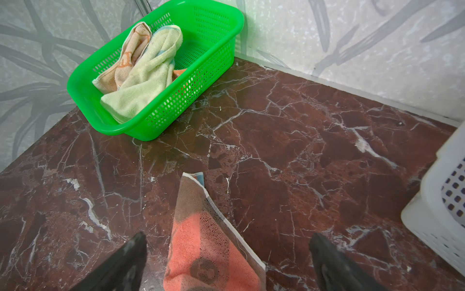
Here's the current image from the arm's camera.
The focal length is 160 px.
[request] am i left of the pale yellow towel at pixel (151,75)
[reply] No.
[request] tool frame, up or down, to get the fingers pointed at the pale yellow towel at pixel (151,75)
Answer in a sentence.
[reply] For pointing at the pale yellow towel at pixel (151,75), the required vertical shift in the gripper frame is up.
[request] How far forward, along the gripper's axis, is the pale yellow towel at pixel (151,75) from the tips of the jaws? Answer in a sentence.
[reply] The remaining forward travel before the fingers are even with the pale yellow towel at pixel (151,75) is 35.1 centimetres.
